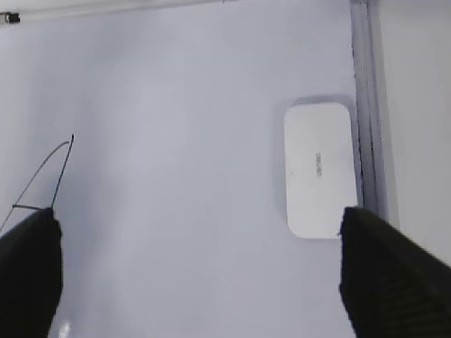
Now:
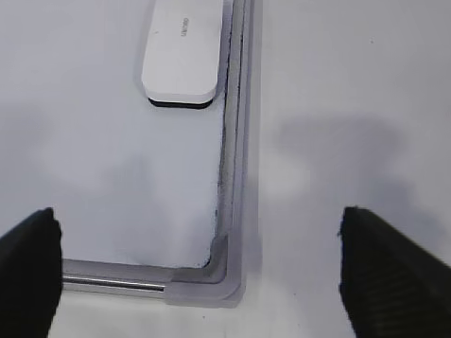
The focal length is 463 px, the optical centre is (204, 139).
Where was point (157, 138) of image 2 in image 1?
[309, 273]
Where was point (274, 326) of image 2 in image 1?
out of view
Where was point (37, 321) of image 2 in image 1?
on the gripper
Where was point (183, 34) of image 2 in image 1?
[319, 174]
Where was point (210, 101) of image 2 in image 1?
hidden
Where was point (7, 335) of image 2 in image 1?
on the gripper
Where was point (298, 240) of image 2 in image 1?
out of view
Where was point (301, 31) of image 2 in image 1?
[431, 123]
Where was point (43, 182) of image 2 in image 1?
[225, 321]
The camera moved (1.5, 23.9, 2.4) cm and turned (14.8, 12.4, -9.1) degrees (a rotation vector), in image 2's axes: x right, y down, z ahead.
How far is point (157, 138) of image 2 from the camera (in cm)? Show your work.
Same point in image 1: (309, 273)
Lens distortion: small
Without the rotation = (309, 273) rotated by (-14.8, -12.4, 9.1) degrees = (179, 421)
Shift in y = 421 - 138 = 283 px
Pixels from centre = 421 - 139 = 282 px
Depth = (focal length · move down - pixels from centre · move ahead) / shift = (463 · 23.9 - 282 · 2.4) / 283 = (11065.7 - 676.8) / 283 = 10388.9 / 283 = 36.7 cm
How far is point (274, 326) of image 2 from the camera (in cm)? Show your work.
Same point in image 1: out of view, so can't triangulate
Depth ≈ 29.7 cm
